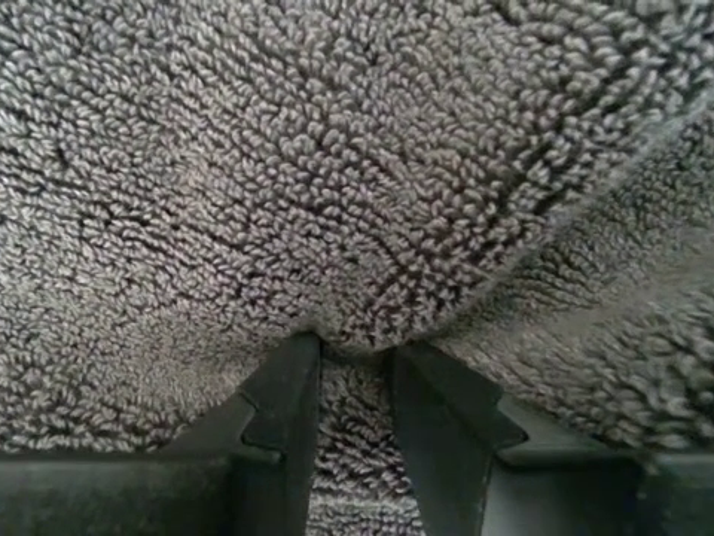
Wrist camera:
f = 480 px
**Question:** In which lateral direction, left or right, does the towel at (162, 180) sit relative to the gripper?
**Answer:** Left

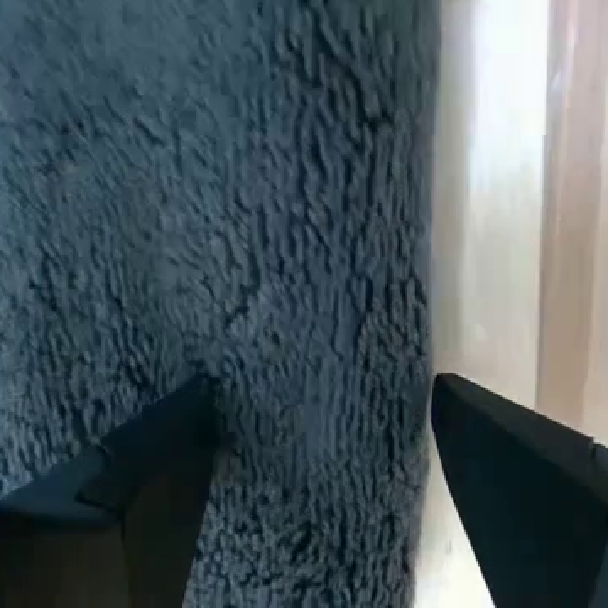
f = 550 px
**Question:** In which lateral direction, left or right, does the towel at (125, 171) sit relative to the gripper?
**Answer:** Left

